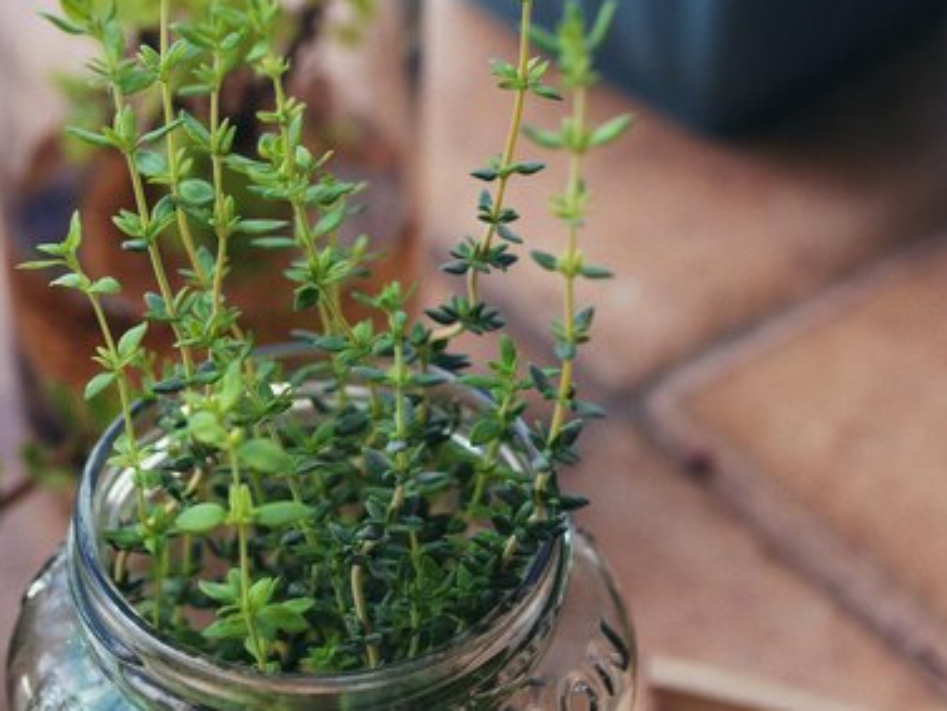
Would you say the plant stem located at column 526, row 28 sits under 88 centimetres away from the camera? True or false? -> True.
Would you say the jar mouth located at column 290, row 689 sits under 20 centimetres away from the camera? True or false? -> False.
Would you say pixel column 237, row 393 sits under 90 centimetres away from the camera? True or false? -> True.
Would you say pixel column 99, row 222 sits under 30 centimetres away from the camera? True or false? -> False.
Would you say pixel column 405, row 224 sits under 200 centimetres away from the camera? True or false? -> True.
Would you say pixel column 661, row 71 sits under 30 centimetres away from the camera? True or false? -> False.
